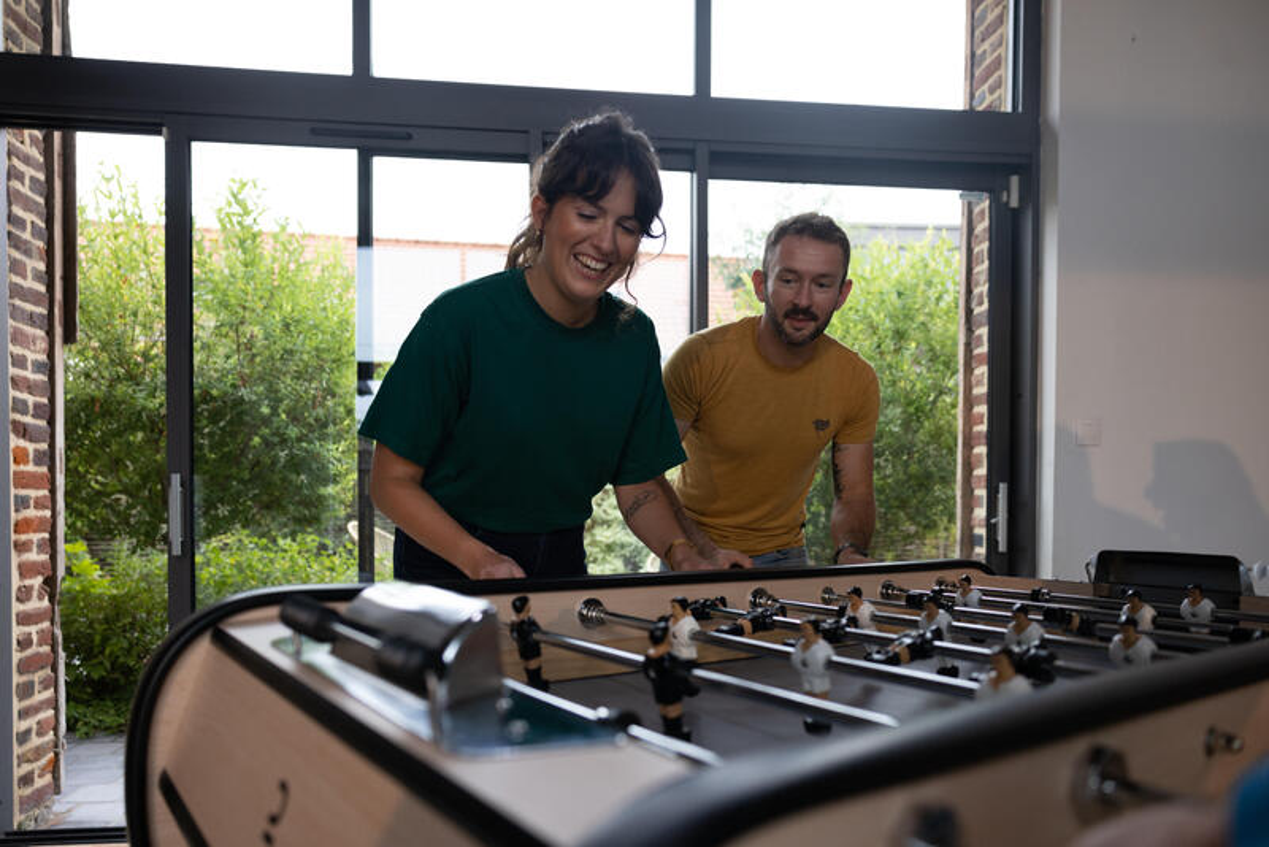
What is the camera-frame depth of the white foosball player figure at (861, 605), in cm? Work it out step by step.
Edges: (859, 586), (861, 628)
Physical span parallel to the image plane ≈ 6.4 cm
Span in the image = √((861 − 859)² + (628 − 586)²) = 42 px
Focal length ≈ 1000 px
Depth = focal length × physical span ÷ span in the image = 1000 × 6.4 ÷ 42 = 152.4 cm
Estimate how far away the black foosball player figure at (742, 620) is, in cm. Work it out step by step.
Edges: (717, 628), (775, 627)
Physical span parallel to the image plane ≈ 8.0 cm
Span in the image = √((775 − 717)² + (628 − 627)²) = 58 px
Depth = focal length × physical span ÷ span in the image = 1000 × 8.0 ÷ 58 = 137.9 cm
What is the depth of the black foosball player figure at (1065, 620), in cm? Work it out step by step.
Edges: (1042, 617), (1095, 625)
Physical span parallel to the image plane ≈ 7.9 cm
Span in the image = √((1095 − 1042)² + (625 − 617)²) = 54 px
Depth = focal length × physical span ÷ span in the image = 1000 × 7.9 ÷ 54 = 146.3 cm
